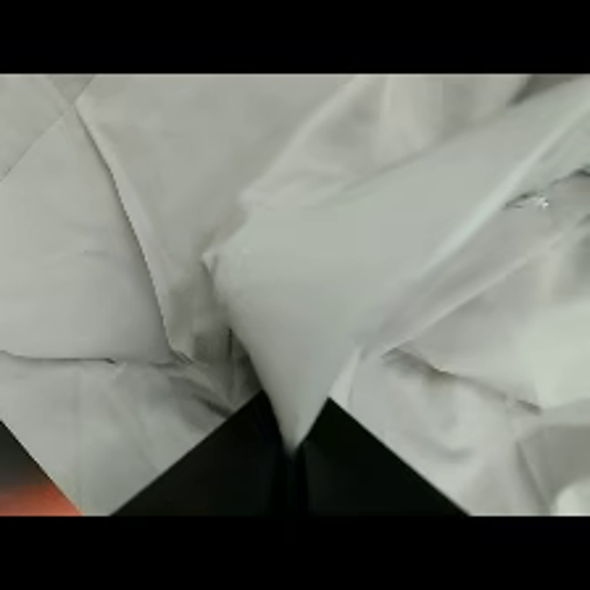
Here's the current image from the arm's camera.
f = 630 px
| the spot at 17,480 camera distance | 283mm |
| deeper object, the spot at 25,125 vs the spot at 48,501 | The spot at 48,501 |
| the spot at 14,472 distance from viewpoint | 282mm |
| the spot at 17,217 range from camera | 247mm |
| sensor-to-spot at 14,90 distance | 237mm |
